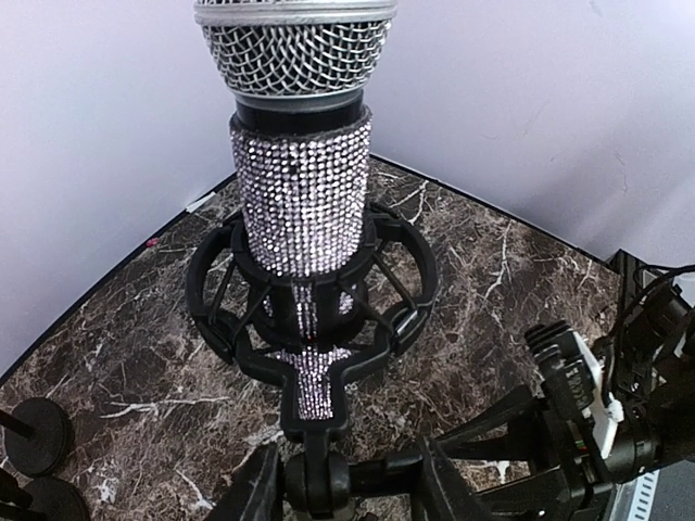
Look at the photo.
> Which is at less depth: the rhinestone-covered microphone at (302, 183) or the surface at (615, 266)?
Should be the rhinestone-covered microphone at (302, 183).
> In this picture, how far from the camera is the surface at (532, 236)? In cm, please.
The camera is 59.5 centimeters from the surface at (532, 236).
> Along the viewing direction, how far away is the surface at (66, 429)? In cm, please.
34.0 centimeters.
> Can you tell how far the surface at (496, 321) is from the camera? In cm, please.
48.0 centimeters from the camera.
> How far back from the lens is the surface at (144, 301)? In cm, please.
It's 48.0 centimeters away.
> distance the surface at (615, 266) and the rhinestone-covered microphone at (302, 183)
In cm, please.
Best guess: 72.4 centimeters.
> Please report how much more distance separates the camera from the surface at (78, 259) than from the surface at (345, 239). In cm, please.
The surface at (78, 259) is farther by 35.0 centimeters.
